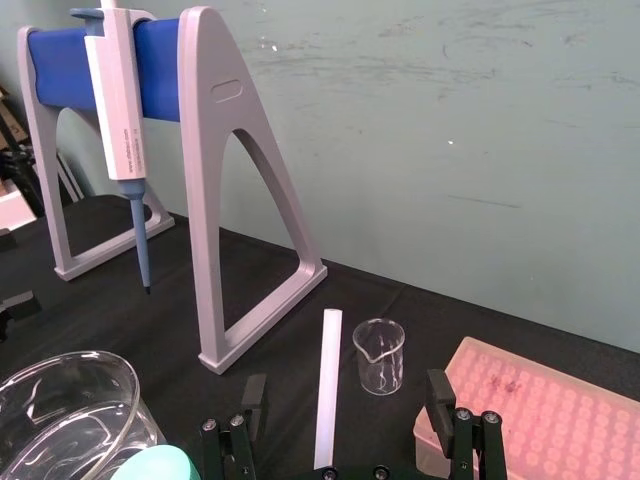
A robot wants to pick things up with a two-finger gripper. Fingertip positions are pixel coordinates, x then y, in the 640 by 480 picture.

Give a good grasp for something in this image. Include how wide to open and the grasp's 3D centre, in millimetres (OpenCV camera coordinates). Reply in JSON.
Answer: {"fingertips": [[342, 362], [417, 361]], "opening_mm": 60, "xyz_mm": [44, 93, 315]}

